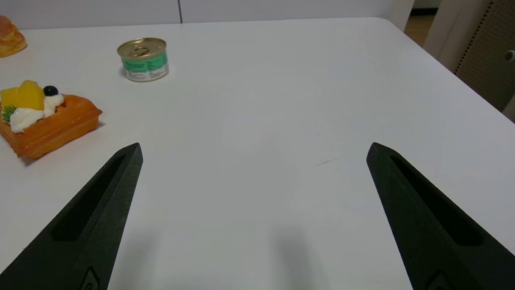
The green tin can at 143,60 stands 3.5 centimetres high.
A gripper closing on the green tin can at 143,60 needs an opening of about 5.9 centimetres.
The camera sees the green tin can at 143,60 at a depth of 38.0 centimetres.
